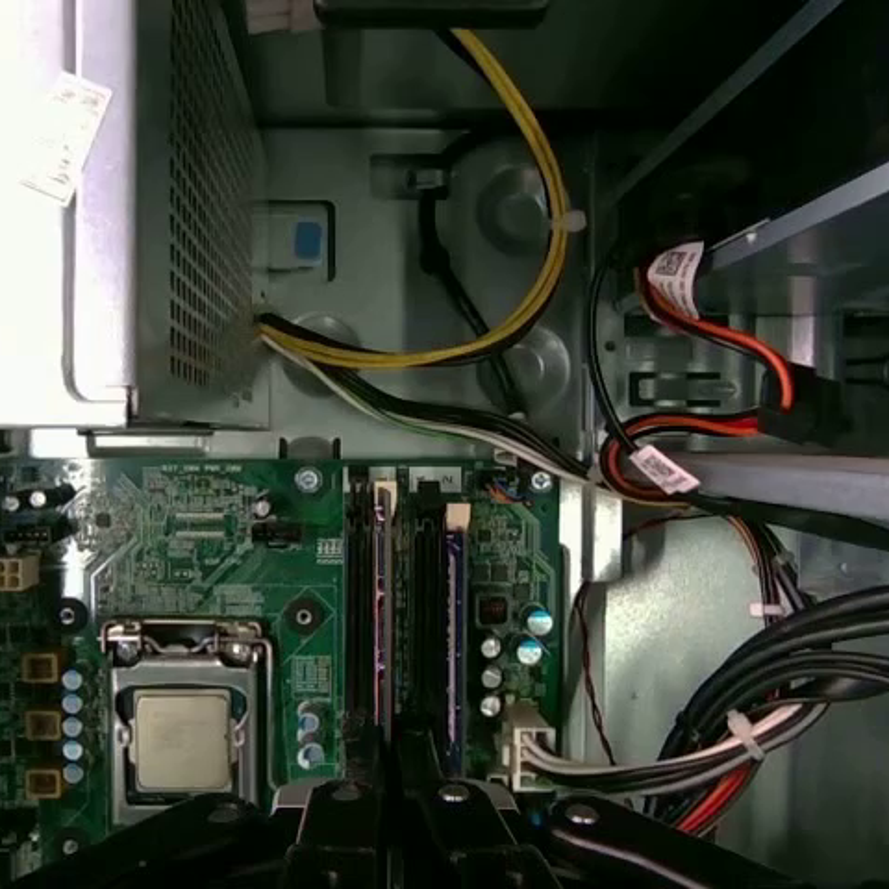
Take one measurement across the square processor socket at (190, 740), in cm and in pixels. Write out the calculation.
Actual size ≈ 3.1 cm
Endpoints: (132, 740), (230, 740)
Size in the image = 230 - 132 = 98 px
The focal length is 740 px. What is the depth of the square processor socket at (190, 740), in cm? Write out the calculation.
Distance from the camera = focal length * actual size / size in the image = 740 * 3.1 / 98 = 23.4 cm
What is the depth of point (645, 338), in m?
0.234
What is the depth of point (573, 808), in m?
0.101
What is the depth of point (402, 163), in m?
0.239
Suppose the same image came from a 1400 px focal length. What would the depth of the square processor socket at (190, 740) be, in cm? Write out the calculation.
Distance from the camera = focal length * actual size / size in the image = 1400 * 3.1 / 98 = 44.3 cm
